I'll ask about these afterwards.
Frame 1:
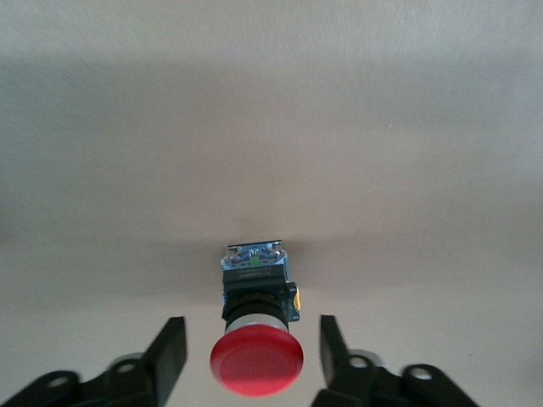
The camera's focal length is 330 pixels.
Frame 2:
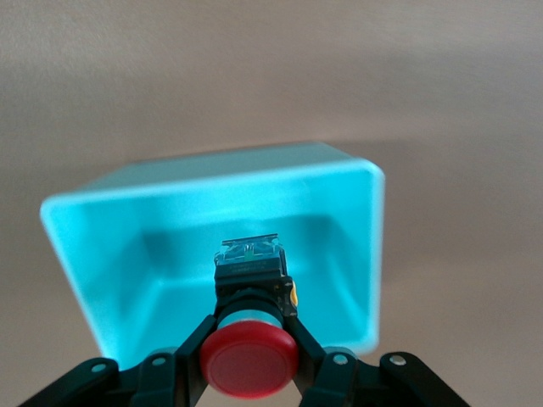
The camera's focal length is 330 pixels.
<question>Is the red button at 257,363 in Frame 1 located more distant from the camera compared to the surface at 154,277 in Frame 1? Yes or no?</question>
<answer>no</answer>
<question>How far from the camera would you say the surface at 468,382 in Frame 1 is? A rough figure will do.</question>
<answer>26 centimeters</answer>
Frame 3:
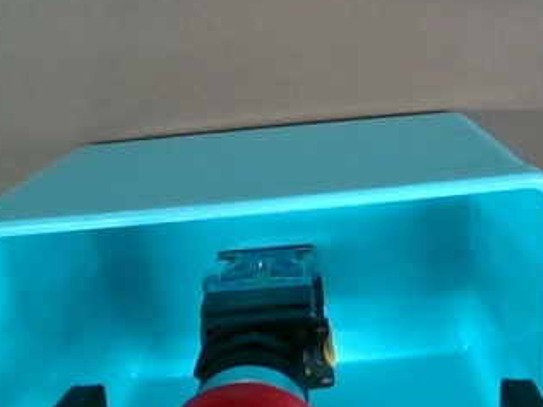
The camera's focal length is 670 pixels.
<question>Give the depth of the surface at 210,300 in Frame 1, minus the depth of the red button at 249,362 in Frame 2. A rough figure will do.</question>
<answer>9 centimeters</answer>
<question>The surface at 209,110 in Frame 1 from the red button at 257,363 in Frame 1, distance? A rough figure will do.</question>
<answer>12 centimeters</answer>
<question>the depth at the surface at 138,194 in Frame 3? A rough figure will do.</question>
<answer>16 centimeters</answer>
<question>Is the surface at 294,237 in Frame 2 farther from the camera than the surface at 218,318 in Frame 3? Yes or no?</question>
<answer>yes</answer>
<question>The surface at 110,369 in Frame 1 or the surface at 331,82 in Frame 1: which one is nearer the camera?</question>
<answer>the surface at 110,369 in Frame 1</answer>
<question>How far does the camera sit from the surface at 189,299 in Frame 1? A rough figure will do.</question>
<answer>21 centimeters</answer>
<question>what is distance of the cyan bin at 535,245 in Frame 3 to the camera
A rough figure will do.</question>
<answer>16 centimeters</answer>
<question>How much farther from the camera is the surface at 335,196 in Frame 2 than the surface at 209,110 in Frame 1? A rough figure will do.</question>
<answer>4 centimeters</answer>
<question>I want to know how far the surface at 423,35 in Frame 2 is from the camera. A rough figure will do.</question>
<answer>18 centimeters</answer>
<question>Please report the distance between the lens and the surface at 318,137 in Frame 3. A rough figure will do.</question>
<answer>20 centimeters</answer>
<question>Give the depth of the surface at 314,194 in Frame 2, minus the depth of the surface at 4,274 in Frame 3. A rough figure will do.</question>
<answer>3 centimeters</answer>
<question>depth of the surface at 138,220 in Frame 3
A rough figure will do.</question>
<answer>15 centimeters</answer>
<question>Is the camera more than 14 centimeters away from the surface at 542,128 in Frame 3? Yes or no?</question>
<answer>yes</answer>
